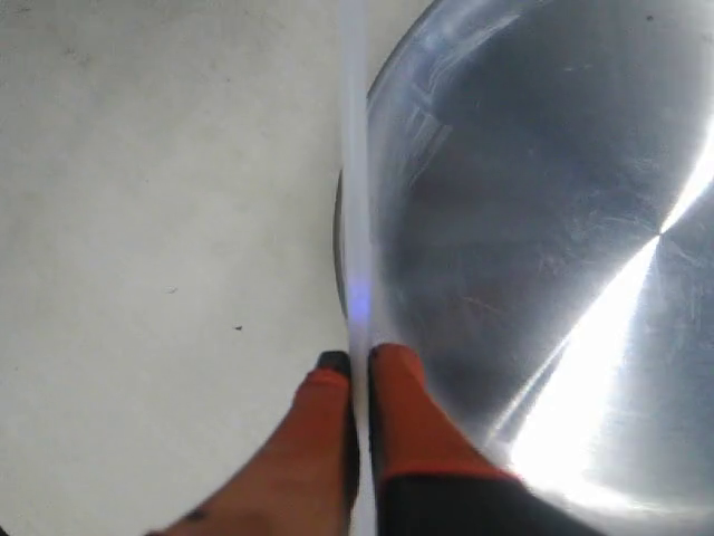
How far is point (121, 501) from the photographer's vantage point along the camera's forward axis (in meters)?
0.284

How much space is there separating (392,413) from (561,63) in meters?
0.198

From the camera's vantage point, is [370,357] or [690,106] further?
[690,106]

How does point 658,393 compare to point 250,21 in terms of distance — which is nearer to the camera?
point 658,393

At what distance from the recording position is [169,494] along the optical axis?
0.909 ft

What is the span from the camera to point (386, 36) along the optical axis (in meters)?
0.259

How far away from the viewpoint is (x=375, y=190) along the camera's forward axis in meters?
0.250

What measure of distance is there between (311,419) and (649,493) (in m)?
0.194

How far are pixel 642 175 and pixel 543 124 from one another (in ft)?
0.145

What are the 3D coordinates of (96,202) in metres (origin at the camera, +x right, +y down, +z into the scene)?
(-0.138, -0.024, 0.296)

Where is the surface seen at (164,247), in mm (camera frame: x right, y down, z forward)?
(-98, 0, 284)

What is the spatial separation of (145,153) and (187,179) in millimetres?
29

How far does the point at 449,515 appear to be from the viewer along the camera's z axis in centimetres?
6.1

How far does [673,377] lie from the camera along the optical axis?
219 mm

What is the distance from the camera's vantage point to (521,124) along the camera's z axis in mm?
238

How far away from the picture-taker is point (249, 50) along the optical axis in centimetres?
27.7

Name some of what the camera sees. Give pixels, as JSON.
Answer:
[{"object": "thin flexible stick", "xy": [354, 169]}]

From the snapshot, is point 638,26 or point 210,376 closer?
point 638,26
